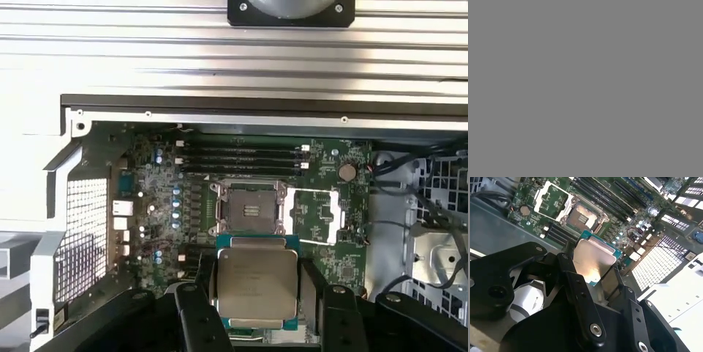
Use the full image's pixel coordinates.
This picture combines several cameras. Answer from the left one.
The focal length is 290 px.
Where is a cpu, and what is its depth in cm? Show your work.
Position in the image: (257, 282)
Endpoints: (253, 328), (254, 236)
Apparent span = √((254 - 253)² + (328 - 236)²) = 92 px
True span ≈ 4.9 cm
Depth = focal length · true span / apparent span = 290 · 4.9 / 92 = 15.4 cm
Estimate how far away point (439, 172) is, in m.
0.32
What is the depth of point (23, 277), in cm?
38.4
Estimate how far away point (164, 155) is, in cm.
35.6
